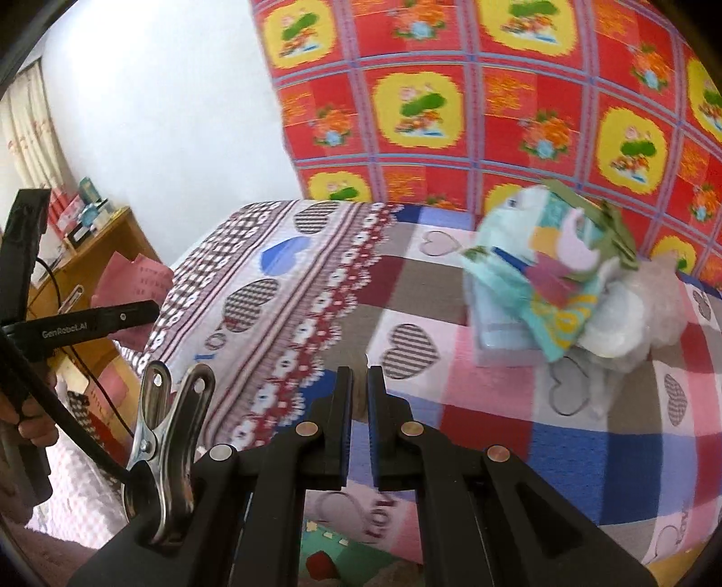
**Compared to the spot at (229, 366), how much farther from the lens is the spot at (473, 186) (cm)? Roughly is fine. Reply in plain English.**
9 centimeters behind.

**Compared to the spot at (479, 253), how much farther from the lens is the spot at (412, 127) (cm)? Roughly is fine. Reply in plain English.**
11 centimeters behind.

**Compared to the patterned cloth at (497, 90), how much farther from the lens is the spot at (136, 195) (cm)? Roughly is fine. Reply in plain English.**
53 centimeters behind.

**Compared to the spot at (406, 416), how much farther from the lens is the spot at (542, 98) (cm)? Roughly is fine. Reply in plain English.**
12 centimeters behind.

